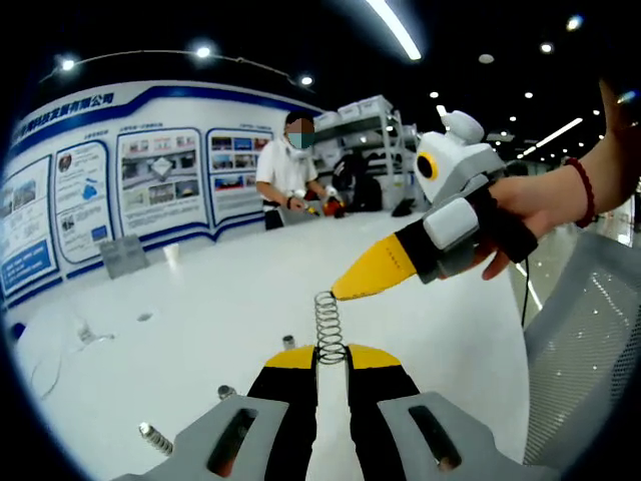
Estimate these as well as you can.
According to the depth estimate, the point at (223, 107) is 190.5 centimeters from the camera.
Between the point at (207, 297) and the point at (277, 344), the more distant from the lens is the point at (207, 297).
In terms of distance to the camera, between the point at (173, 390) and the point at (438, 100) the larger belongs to the point at (438, 100).
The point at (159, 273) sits 62.1 centimeters from the camera.
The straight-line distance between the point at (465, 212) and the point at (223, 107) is 273.6 centimeters.
